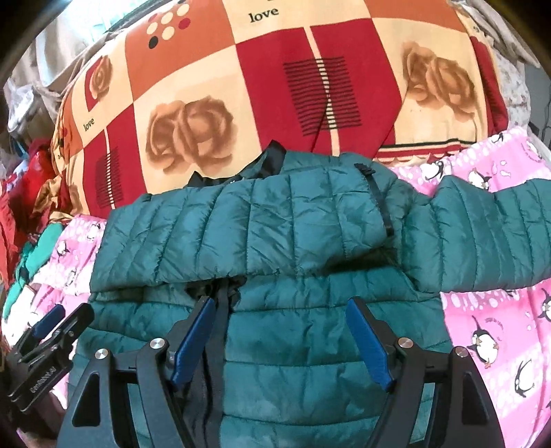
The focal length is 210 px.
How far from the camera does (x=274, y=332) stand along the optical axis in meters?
0.164

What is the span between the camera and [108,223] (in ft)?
0.919

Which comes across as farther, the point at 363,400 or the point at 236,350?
the point at 236,350

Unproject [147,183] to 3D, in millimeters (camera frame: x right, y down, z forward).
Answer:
(-276, -128, 375)

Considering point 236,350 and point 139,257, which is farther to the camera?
point 139,257

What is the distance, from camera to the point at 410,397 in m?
0.043

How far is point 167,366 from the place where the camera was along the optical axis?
61 millimetres

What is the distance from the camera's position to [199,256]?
0.654ft

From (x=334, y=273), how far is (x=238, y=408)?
146 mm

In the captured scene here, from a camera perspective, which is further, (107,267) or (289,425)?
(107,267)

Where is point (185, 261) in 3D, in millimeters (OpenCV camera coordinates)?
(-93, 18, 200)

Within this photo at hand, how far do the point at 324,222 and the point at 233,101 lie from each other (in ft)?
0.879

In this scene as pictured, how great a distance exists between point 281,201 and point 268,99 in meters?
0.197

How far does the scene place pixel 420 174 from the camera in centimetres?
27.4

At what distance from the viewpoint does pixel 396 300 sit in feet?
0.534

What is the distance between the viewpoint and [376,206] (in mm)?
196

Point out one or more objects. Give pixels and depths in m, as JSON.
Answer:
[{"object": "zipper", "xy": [220, 310], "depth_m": 0.182}]
